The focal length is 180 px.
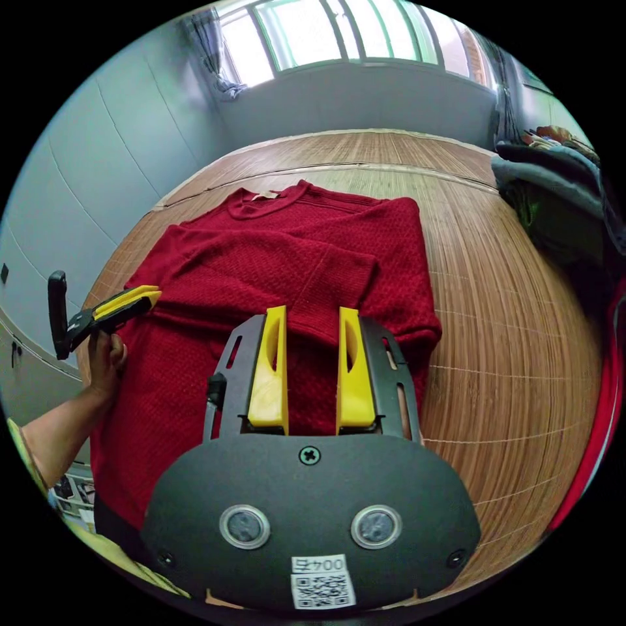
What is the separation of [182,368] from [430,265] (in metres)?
0.376

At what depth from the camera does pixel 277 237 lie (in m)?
0.258

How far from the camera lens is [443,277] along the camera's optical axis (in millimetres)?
212

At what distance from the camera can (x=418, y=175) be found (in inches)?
13.70

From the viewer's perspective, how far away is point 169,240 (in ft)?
1.234

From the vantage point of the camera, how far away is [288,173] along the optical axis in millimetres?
455

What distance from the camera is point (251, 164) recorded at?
0.633m

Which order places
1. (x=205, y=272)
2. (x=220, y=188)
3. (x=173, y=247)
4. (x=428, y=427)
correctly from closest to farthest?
1. (x=428, y=427)
2. (x=205, y=272)
3. (x=173, y=247)
4. (x=220, y=188)

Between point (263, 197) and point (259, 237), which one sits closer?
point (259, 237)

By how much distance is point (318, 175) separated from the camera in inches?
16.10

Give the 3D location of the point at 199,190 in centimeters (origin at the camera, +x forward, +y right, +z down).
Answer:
(62.4, -53.4, -59.9)

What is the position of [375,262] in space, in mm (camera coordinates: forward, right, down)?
(219, 77, -73)

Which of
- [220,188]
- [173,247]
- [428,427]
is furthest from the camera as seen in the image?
[220,188]

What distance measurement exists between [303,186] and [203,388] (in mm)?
418

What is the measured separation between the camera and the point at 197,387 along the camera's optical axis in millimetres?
195

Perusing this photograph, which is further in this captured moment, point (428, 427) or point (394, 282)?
point (394, 282)

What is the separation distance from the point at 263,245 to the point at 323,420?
248mm

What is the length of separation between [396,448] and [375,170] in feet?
1.878

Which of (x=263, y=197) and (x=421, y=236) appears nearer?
(x=421, y=236)

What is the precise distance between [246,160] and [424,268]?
3.549 feet

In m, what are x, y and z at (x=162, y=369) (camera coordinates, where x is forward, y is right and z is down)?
(0.214, -0.230, 0.074)

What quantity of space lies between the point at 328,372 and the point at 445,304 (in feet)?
0.549

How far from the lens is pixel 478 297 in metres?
0.189
